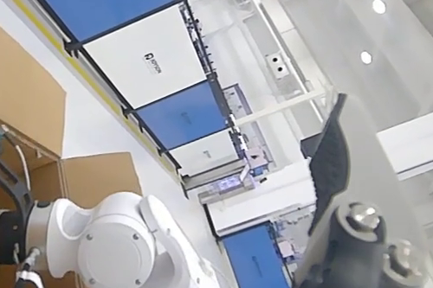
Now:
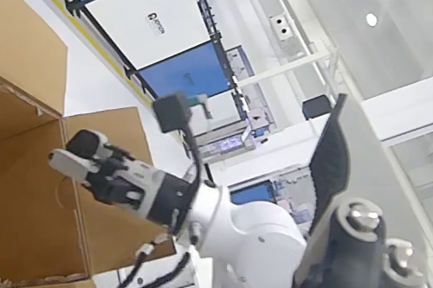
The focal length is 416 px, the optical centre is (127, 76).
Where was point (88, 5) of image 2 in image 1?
[86, 46]
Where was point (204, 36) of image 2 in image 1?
[201, 75]
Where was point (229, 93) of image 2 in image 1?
[226, 132]
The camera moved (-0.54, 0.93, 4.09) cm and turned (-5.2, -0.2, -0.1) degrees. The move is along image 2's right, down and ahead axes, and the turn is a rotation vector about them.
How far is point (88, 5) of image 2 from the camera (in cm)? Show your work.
In image 1: (86, 46)
Lens distortion: small
Corrected for the turn = (86, 46) rotated by (5.2, 0.2, 0.1) degrees = (87, 8)
Shift in y = 8 - 5 = 3 px, too small to triangulate
Depth by eye ≈ 364.3 cm
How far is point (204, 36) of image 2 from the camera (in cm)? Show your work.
In image 1: (201, 75)
Lens distortion: small
Corrected for the turn = (201, 75) rotated by (5.2, 0.2, 0.1) degrees = (203, 37)
Shift in x = 203 - 204 = -1 px, too small to triangulate
Depth by eye ≈ 442.6 cm
